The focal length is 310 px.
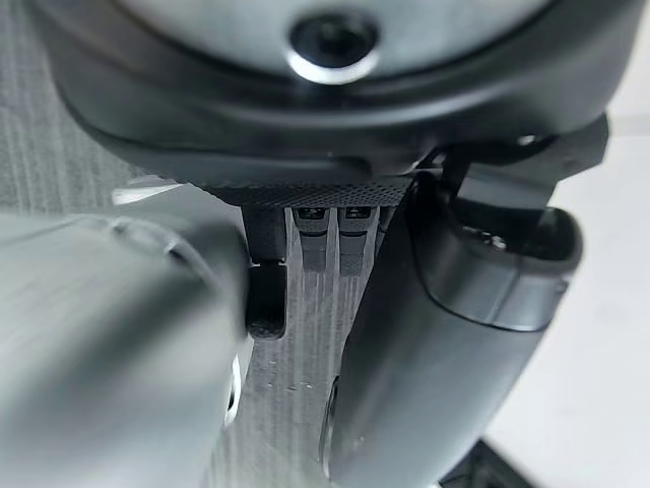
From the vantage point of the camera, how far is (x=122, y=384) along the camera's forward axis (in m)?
0.068

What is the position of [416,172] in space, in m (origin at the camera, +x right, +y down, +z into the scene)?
(0.017, -0.019, 0.069)

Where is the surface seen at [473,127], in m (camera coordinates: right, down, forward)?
(0.022, -0.021, 0.051)

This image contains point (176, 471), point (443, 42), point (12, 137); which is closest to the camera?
point (443, 42)

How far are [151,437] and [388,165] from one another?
8.3 cm

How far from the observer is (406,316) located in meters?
0.063

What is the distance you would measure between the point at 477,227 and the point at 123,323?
0.084 metres

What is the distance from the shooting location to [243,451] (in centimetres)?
75.9

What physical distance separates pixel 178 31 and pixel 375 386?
0.075 metres

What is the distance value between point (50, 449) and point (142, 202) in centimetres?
10.9

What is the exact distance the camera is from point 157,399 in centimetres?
7.6

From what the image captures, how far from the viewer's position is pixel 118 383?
6.7 cm

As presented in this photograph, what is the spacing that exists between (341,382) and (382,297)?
1.29 inches

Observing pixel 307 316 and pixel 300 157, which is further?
pixel 307 316

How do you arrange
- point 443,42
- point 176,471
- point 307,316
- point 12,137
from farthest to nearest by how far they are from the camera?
point 307,316
point 12,137
point 176,471
point 443,42

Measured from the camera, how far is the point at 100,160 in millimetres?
514

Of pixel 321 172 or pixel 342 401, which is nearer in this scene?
pixel 321 172

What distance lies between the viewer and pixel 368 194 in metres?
0.083

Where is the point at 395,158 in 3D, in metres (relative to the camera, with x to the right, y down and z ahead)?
(0.010, -0.018, 0.057)

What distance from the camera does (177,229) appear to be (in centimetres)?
11.1

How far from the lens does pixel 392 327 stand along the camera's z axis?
66mm

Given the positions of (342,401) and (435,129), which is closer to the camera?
(435,129)

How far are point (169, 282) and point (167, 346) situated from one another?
2.2cm
